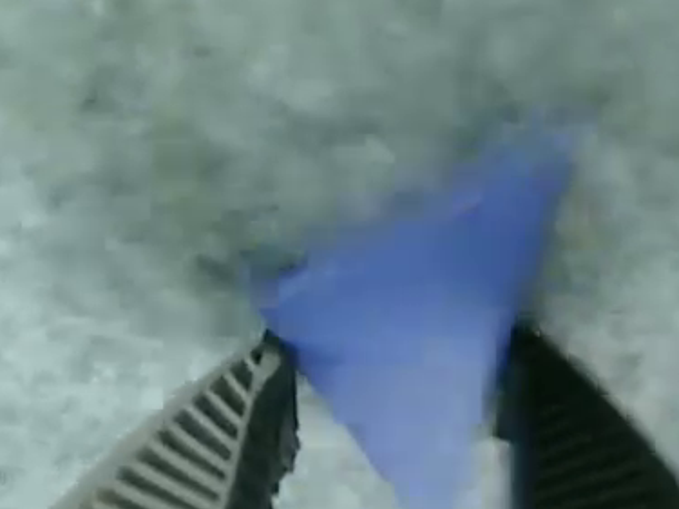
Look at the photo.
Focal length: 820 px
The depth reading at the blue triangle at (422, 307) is 11.3 centimeters.
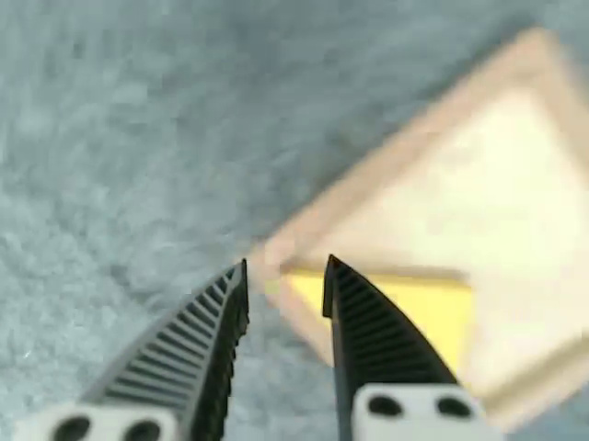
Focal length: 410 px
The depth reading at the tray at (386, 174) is 15.0 centimeters.
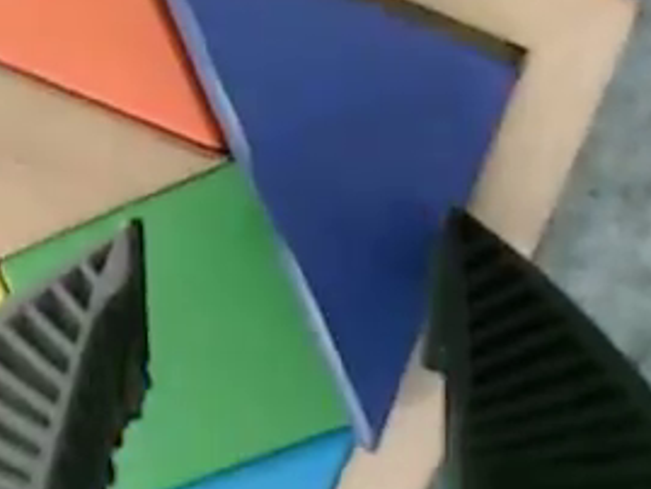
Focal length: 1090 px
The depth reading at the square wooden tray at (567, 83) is 13.3 centimeters.
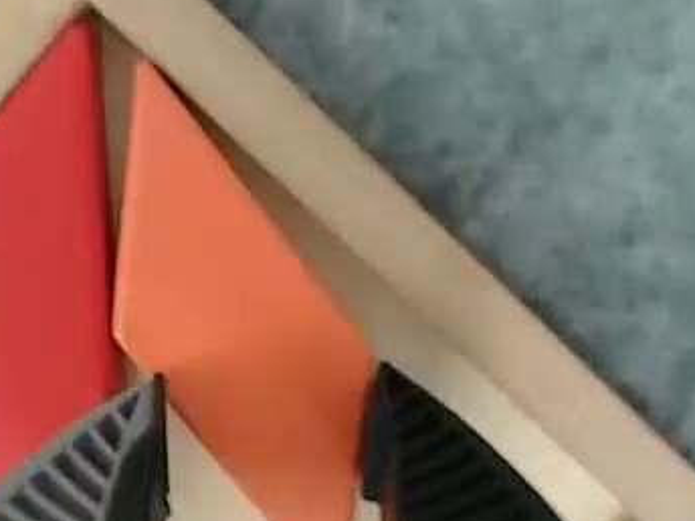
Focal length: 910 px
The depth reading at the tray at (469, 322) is 12.8 centimeters.
